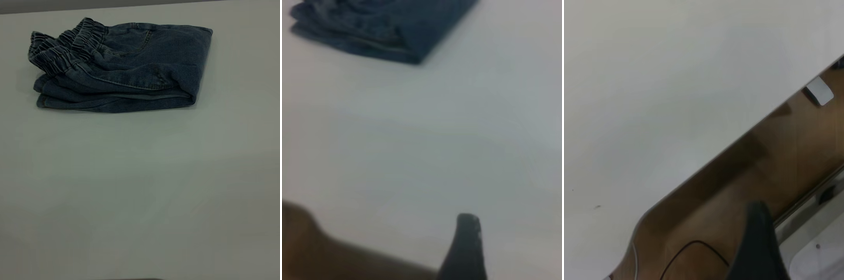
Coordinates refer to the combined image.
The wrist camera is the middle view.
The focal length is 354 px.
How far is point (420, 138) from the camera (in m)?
0.49
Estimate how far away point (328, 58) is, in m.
0.58
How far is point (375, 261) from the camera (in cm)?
41.0
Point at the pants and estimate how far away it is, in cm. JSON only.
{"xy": [380, 23], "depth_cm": 54.2}
